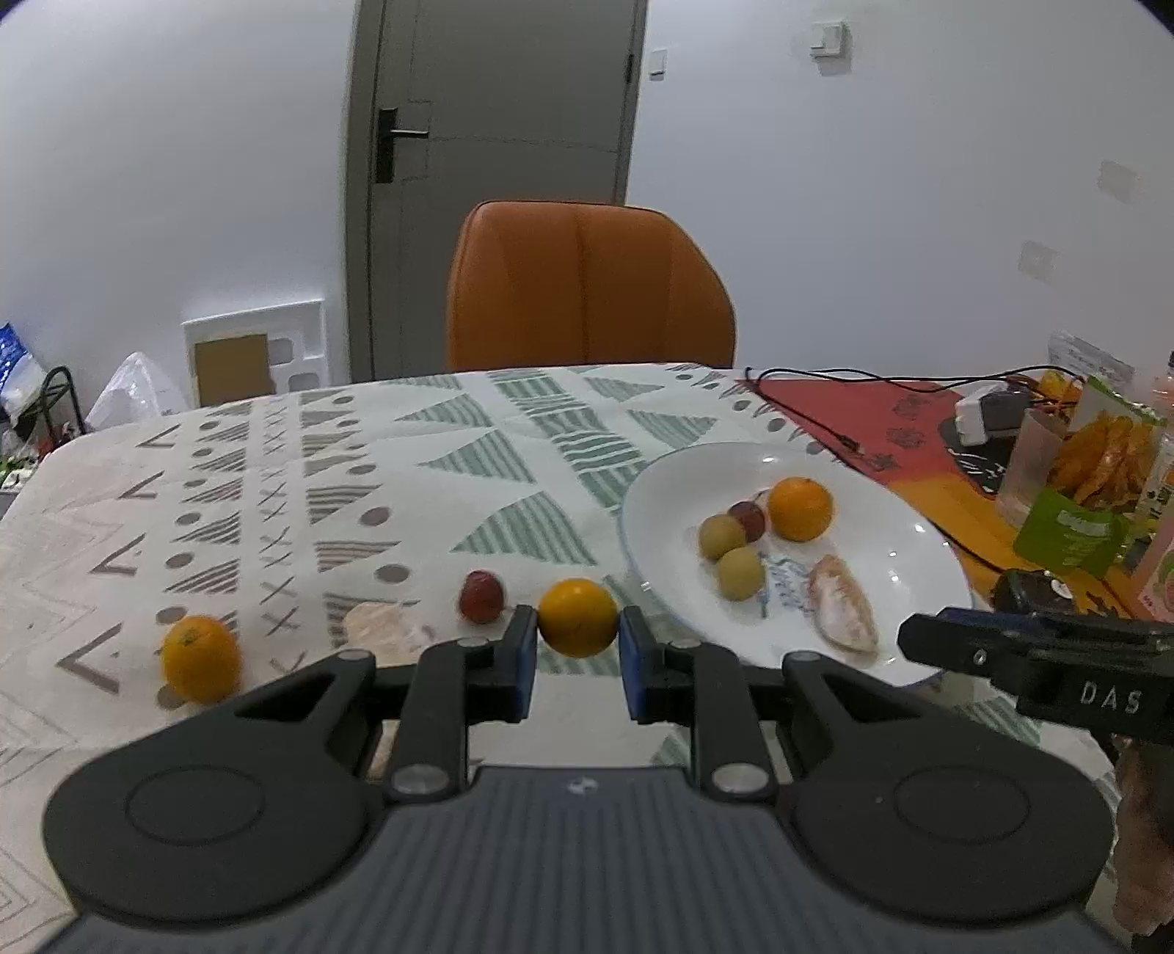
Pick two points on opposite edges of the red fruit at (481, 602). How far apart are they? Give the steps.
Real size ≈ 2.6 cm
Opposite edges: (476, 624), (489, 571)
Size in pixels = sqrt((489 - 476)^2 + (624 - 571)^2) = 55 px
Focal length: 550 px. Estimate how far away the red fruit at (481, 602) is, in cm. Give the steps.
Depth = focal length * real size / size in pixels = 550 * 2.6 / 55 = 26.0 cm
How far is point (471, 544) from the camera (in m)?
0.297
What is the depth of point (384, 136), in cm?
124.2
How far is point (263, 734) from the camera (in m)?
0.061
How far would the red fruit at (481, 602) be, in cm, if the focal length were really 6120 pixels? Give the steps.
Depth = focal length * real size / size in pixels = 6120 * 2.6 / 55 = 289.3 cm
